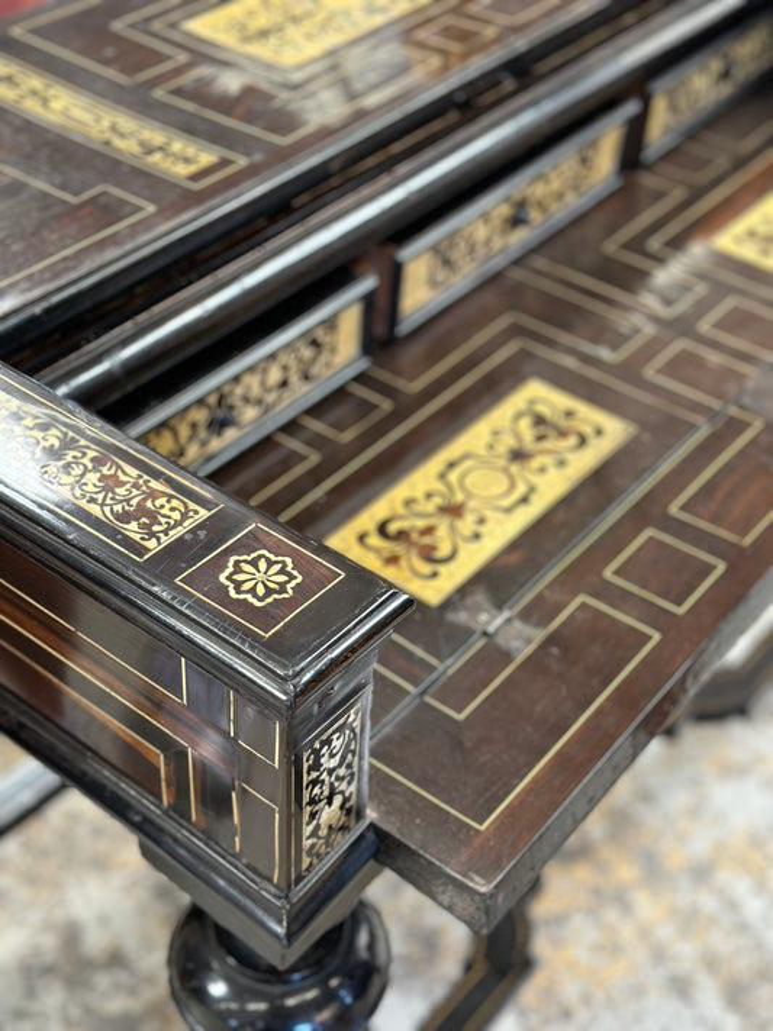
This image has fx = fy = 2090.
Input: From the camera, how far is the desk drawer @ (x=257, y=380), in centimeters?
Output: Roughly 131.5 centimeters from the viewpoint.
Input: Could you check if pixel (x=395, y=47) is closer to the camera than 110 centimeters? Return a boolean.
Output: False
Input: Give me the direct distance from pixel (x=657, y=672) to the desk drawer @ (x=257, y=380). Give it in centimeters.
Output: About 31.8 centimeters apart.
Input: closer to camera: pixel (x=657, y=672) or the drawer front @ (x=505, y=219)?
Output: That's pixel (x=657, y=672).
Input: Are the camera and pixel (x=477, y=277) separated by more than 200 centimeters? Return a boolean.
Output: False
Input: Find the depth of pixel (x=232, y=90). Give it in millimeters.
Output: The depth is 1416 millimeters.
